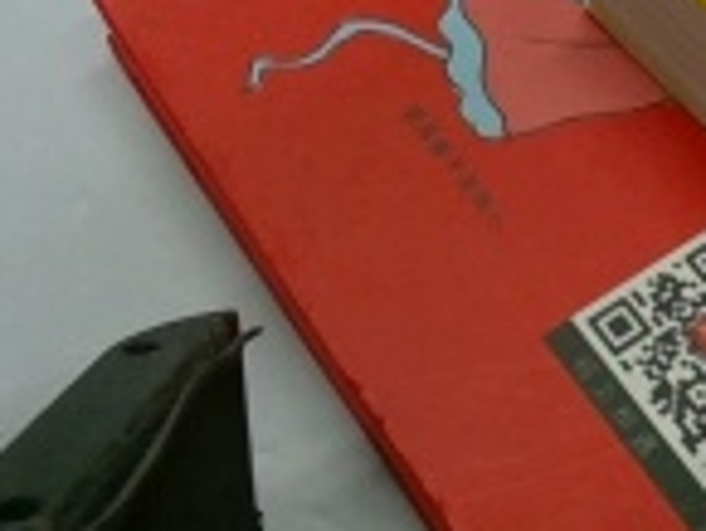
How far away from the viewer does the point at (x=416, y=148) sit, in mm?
125mm

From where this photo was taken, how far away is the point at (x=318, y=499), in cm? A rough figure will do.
12cm

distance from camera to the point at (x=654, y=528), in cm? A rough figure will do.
10cm

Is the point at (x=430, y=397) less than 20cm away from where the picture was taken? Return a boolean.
True

